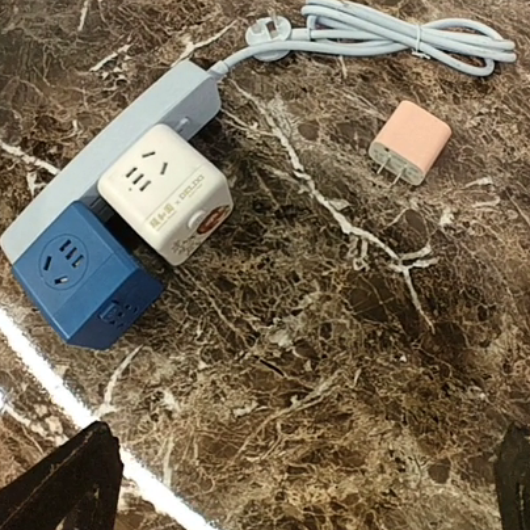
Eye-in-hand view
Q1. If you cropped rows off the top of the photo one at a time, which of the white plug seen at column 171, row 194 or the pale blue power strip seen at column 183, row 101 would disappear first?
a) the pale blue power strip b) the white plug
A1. a

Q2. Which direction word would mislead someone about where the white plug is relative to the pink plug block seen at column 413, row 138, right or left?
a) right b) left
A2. a

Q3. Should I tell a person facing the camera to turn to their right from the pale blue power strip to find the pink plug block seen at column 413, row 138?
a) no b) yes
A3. a

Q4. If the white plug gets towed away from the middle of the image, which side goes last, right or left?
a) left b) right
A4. b

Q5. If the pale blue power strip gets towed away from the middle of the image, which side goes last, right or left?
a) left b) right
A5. b

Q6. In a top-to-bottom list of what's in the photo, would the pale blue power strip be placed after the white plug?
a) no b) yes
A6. a

